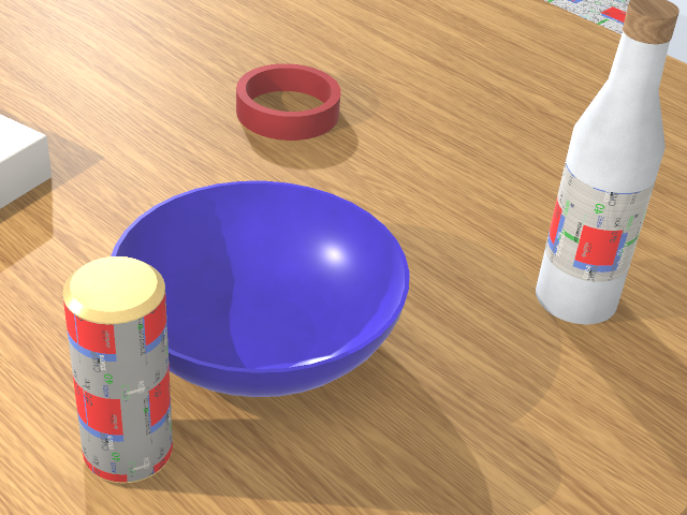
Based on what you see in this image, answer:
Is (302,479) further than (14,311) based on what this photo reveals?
No

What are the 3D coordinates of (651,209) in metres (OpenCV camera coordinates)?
(0.253, -0.039, 0.887)

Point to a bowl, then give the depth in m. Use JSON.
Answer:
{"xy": [269, 284], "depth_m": 0.772}

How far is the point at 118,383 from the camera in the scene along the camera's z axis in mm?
576

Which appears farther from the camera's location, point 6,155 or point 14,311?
point 6,155

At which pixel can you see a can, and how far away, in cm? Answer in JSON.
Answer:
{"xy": [120, 367], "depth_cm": 56.9}

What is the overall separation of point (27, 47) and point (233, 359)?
0.472 m

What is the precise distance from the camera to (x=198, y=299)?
75.3 cm

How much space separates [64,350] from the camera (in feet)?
2.344

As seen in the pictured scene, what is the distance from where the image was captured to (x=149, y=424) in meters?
0.606

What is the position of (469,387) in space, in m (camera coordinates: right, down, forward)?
(0.083, 0.086, 0.713)

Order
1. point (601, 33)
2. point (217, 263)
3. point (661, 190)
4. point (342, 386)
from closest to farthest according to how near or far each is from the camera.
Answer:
1. point (342, 386)
2. point (217, 263)
3. point (661, 190)
4. point (601, 33)

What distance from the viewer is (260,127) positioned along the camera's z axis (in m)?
0.930

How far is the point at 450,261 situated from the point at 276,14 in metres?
0.422

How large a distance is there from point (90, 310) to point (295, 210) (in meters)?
0.255

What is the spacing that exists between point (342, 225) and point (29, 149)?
256 millimetres

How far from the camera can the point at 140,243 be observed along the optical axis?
2.403 ft

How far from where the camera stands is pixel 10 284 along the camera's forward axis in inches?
29.99

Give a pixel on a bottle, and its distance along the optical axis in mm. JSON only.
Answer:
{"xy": [609, 175], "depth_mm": 692}

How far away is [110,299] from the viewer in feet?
1.825
